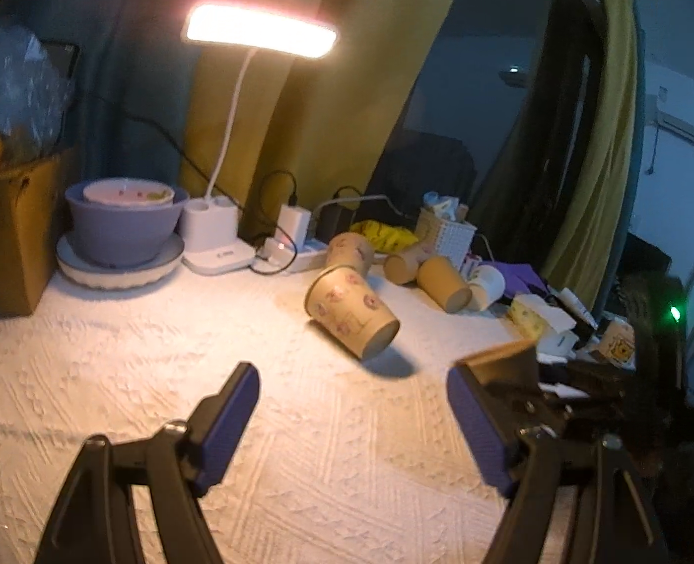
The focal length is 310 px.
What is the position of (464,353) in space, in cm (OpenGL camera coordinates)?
(15.1, -9.1, -36.3)

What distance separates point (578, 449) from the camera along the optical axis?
0.06 metres

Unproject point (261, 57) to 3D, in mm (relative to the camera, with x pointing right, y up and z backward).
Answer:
(-111, 292, -304)

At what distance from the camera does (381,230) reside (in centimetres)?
55.8

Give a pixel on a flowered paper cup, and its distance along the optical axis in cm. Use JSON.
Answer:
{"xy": [353, 317], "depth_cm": 28.5}

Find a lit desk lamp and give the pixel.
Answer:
[259, 34]

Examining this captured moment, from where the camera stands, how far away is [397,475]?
183 mm

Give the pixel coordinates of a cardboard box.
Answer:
(1, 238)

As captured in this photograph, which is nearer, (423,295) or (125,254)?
(125,254)

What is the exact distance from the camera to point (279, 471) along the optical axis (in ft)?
0.53

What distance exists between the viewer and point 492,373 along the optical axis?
0.591ft

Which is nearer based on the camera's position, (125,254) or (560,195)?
(125,254)

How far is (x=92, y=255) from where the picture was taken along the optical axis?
254mm

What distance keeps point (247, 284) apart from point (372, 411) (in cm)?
22.3

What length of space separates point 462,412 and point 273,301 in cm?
28.7

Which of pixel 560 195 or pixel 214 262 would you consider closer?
pixel 214 262

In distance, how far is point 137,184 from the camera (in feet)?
1.07

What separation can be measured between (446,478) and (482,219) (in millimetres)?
1119

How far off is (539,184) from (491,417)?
1.23 m

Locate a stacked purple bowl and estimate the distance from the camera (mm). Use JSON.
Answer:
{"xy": [125, 218], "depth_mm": 243}

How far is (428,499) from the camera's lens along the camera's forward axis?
0.17 m
